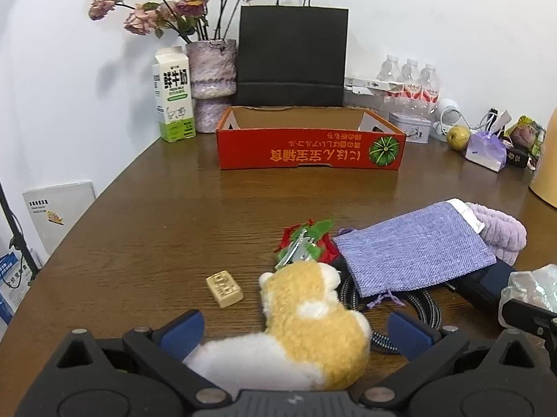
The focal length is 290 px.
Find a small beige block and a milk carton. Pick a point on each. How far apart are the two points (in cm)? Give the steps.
Small beige block: pixel (223, 287), depth: about 24.1 cm
Milk carton: pixel (172, 74), depth: about 52.8 cm
Gap in the image plane: about 46.9 cm
Depth gap = 52.8 - 24.1 = 28.7 cm
Straight-line distance = sqrt(gap in the image plane^2 + depth gap^2) = sqrt(46.9^2 + 28.7^2) = 55.0 cm
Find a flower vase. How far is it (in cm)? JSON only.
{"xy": [210, 59], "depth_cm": 54.7}
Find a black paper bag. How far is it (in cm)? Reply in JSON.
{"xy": [292, 50], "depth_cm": 56.2}
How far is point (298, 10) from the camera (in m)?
0.503
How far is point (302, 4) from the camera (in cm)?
57.0
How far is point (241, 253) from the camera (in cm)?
29.5
